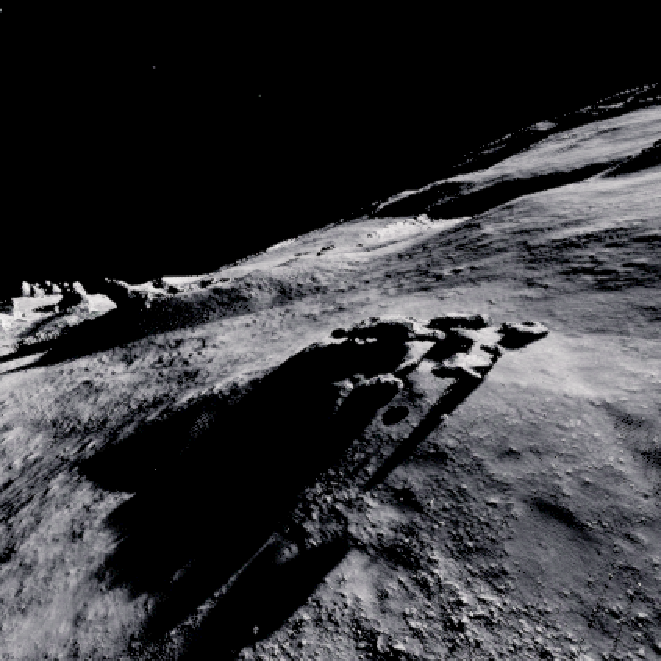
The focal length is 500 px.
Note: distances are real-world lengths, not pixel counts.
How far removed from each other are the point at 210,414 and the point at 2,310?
56.5 metres

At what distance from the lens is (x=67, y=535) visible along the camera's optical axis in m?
12.2

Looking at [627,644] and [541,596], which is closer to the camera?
[627,644]

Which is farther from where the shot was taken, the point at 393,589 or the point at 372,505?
the point at 372,505

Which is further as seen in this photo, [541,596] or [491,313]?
[491,313]

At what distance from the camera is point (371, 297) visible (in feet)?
84.1

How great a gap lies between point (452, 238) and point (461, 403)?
2338 centimetres

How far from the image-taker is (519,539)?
7542mm

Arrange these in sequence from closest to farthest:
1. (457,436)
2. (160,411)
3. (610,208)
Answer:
(457,436) < (160,411) < (610,208)

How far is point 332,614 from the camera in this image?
723 centimetres

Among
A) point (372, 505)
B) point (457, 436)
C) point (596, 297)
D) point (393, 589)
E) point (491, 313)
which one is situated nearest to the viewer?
point (393, 589)

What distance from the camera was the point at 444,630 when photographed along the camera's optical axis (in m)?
6.68

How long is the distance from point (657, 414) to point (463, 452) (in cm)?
337

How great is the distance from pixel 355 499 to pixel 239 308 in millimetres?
30114

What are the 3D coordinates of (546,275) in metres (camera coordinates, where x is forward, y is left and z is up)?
(17.19, -7.70, 2.00)

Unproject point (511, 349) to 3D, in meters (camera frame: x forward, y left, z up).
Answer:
(12.42, -4.59, -0.41)

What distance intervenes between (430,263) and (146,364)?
18.7m

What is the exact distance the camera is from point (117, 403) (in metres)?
25.1

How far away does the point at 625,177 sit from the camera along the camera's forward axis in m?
33.4

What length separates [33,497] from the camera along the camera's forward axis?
15489mm

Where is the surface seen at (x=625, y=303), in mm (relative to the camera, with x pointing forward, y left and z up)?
(12814, -7875, 747)

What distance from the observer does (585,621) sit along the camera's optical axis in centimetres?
634

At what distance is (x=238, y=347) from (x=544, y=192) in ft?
87.2
